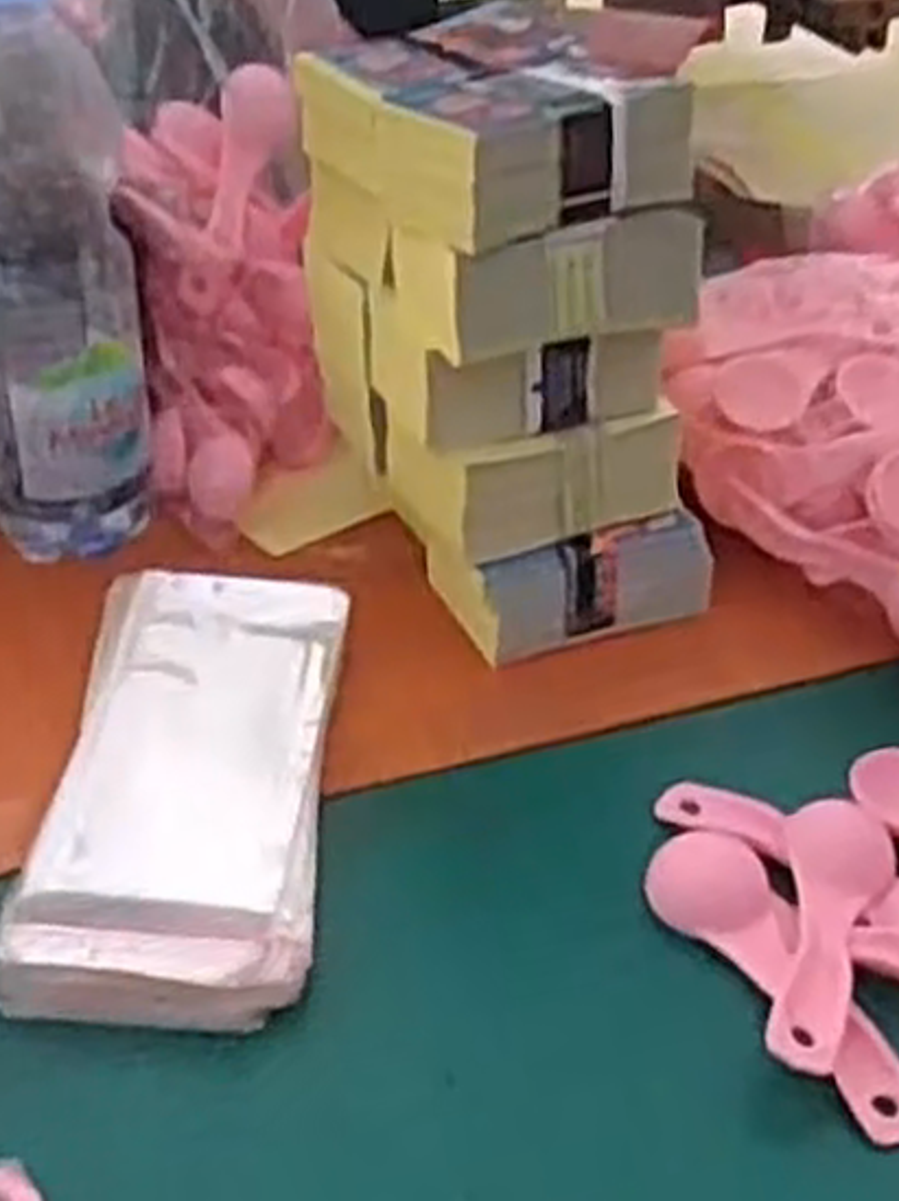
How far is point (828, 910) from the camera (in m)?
0.493
